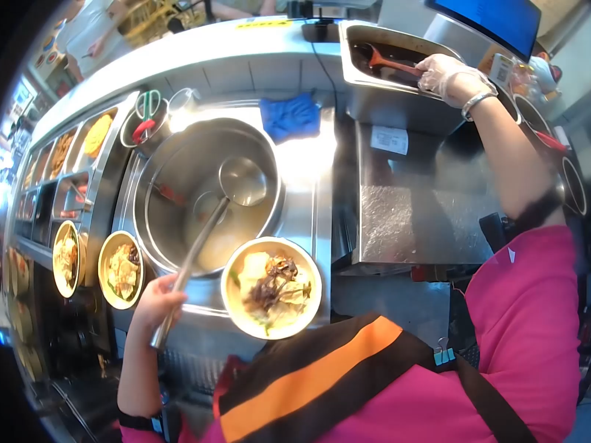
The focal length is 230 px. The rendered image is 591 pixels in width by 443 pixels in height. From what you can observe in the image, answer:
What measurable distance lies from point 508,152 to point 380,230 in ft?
0.83

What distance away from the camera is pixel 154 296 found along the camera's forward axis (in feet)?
0.93

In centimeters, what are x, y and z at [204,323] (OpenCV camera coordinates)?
(-53.3, 55.6, 111.2)

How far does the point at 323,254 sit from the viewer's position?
477mm

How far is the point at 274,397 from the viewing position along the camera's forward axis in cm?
18.0

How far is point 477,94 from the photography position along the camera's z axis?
6.73 inches

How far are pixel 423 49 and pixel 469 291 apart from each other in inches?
22.50

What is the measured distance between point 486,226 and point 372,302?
1021 mm

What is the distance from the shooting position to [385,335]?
23.2 cm

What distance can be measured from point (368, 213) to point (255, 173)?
41.5 centimetres

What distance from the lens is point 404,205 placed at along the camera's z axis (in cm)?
38.8

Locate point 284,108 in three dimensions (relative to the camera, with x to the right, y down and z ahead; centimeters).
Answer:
(-4.1, -31.3, 57.6)

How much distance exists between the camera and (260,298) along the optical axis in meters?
0.39

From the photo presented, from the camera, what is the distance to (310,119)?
0.57m

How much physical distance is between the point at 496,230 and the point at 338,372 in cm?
24.7

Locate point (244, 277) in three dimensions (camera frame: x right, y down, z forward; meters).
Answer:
(-0.100, 0.107, 0.420)

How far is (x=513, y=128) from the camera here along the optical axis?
15.4cm
